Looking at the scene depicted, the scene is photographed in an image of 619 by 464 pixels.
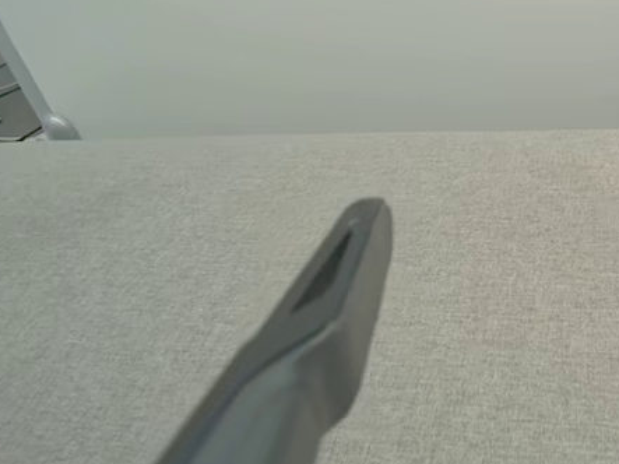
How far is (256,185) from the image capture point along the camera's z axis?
484mm

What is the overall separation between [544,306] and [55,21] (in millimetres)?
731

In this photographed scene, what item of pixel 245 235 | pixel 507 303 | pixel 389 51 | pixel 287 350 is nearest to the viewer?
pixel 287 350

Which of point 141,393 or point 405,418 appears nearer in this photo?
point 405,418

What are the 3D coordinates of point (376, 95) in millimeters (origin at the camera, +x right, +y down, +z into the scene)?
(70, -147, 744)

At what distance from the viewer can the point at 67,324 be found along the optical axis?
1.359 ft

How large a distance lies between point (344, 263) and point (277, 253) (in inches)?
12.39

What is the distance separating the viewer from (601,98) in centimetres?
63.1

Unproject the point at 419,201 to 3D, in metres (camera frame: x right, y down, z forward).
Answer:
(0.066, -0.018, 0.416)

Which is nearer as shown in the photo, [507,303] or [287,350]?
[287,350]

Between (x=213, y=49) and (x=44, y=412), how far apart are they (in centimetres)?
51.1

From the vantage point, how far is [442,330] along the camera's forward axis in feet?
1.076

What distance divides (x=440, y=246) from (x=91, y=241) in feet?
0.730

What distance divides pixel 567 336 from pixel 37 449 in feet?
0.789

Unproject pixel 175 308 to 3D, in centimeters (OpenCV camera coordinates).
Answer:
(-6.7, 3.9, 39.8)

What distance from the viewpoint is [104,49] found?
864 millimetres

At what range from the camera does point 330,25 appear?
70.9 centimetres

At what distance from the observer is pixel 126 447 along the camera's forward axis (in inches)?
13.23

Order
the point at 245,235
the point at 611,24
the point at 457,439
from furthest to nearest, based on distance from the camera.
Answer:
the point at 611,24
the point at 245,235
the point at 457,439

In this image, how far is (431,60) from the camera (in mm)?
686

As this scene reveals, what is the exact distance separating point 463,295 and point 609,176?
130mm

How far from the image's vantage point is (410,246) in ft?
1.258

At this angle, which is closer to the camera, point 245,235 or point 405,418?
point 405,418
